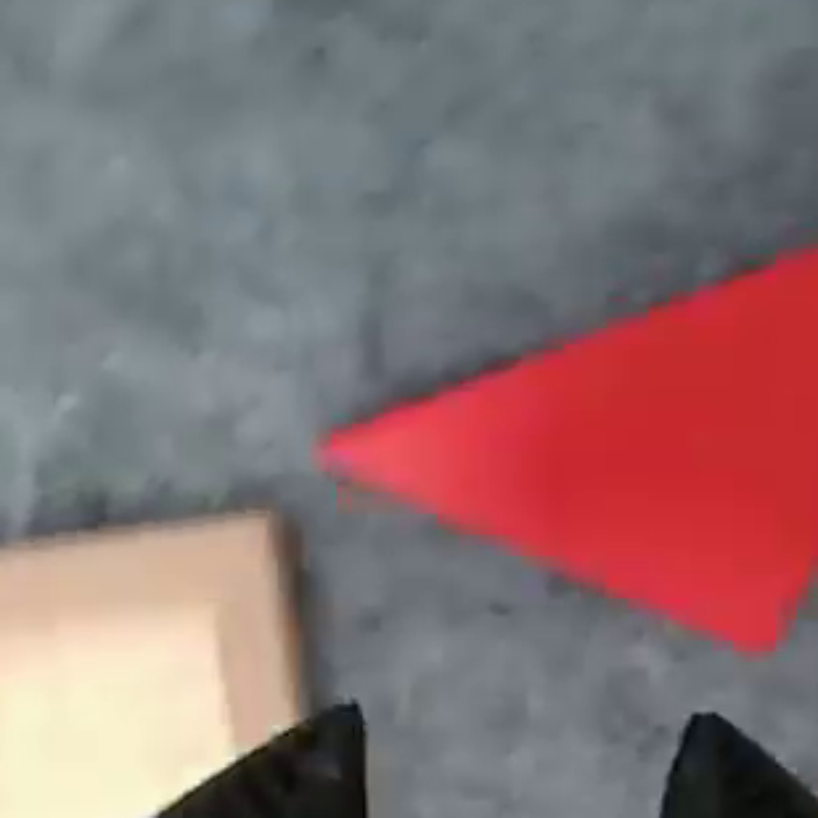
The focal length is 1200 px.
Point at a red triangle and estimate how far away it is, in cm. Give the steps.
Position in the image: (676, 456)
Edge pixels: (665, 304), (787, 623)
Size in pixels = √((787 - 665)² + (623 - 304)²) = 342 px
Real size ≈ 4.7 cm
Depth = focal length × real size / size in pixels = 1200 × 4.7 / 342 = 16.5 cm
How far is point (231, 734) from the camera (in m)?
0.172
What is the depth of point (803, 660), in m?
0.171
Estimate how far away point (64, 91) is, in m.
0.169
